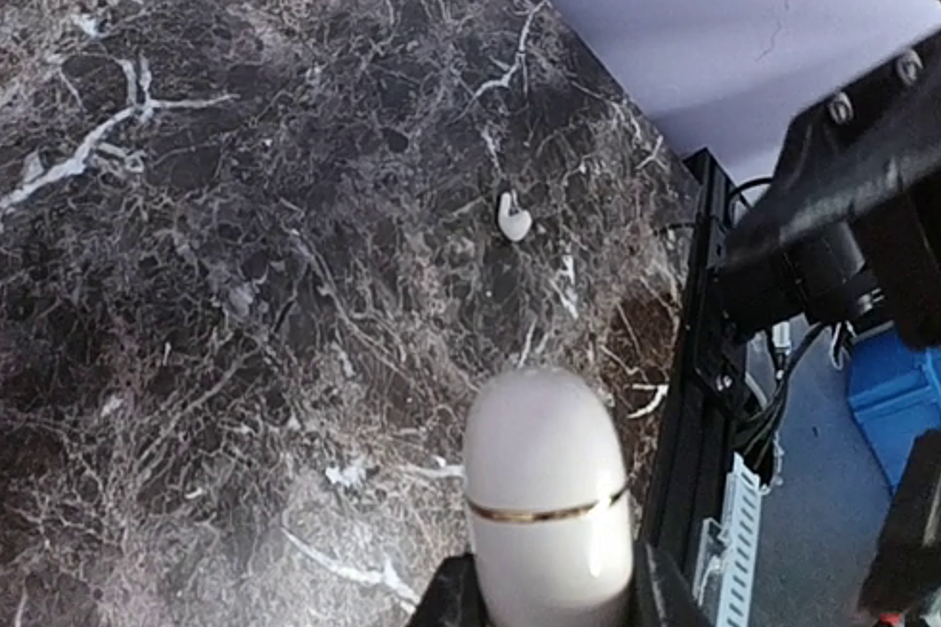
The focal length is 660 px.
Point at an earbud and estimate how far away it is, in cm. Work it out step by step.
Pixel: (512, 213)
Endpoints: (498, 199), (525, 237)
Span in the image = √((525 − 498)² + (237 − 199)²) = 47 px
Real span ≈ 2.8 cm
Distance from the camera = focal length × real span / span in the image = 660 × 2.8 / 47 = 39.3 cm
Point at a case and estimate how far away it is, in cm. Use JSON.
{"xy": [543, 518], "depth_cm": 7.5}
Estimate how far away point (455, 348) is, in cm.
30.9
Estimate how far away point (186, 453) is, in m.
0.19
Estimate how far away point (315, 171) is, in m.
0.29
